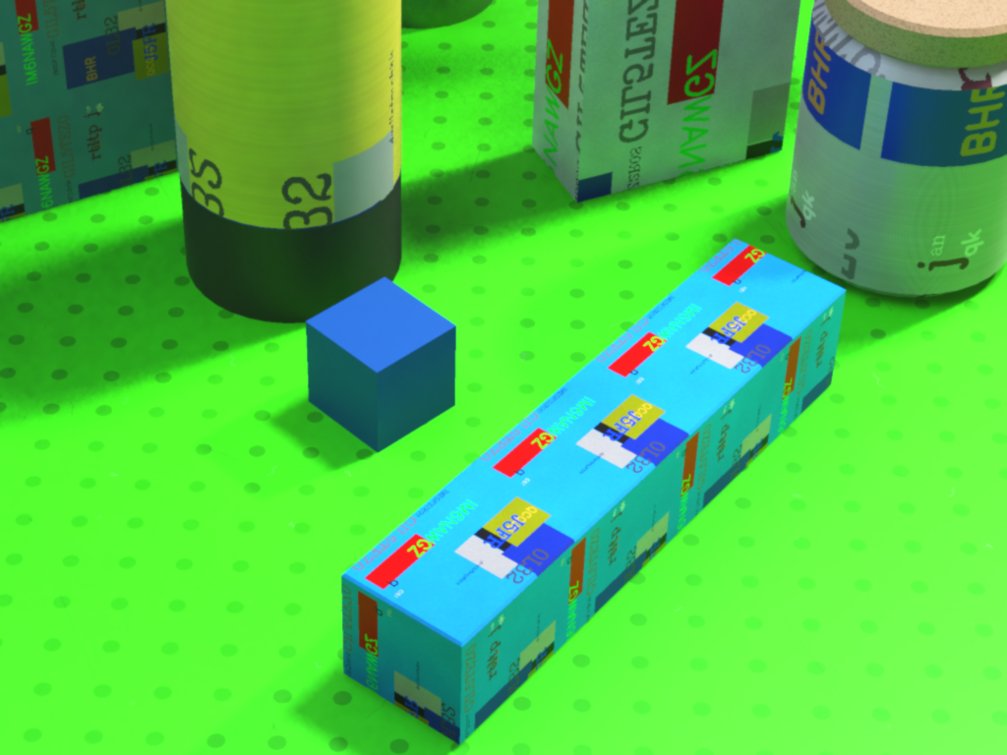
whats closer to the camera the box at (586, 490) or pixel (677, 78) The box at (586, 490).
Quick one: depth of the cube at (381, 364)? 73.2 cm.
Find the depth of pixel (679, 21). 82.2 cm.
